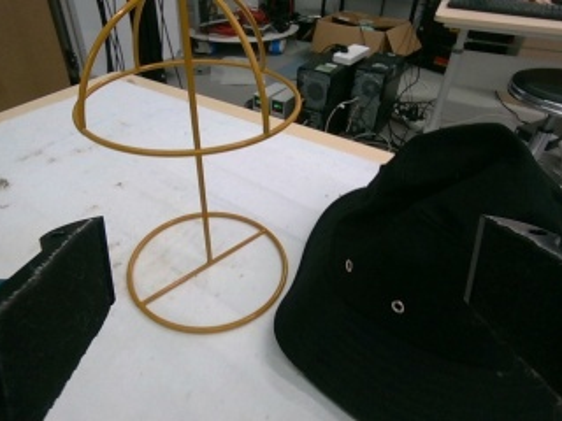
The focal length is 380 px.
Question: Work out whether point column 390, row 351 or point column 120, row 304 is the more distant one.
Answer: point column 120, row 304

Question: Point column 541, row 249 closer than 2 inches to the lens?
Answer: no

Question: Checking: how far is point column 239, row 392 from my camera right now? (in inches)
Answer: 11.3

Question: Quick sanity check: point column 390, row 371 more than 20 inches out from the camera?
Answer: no

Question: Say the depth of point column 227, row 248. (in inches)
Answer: 15.9

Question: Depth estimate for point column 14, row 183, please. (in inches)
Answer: 18.5

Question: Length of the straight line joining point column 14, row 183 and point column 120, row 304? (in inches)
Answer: 10.6

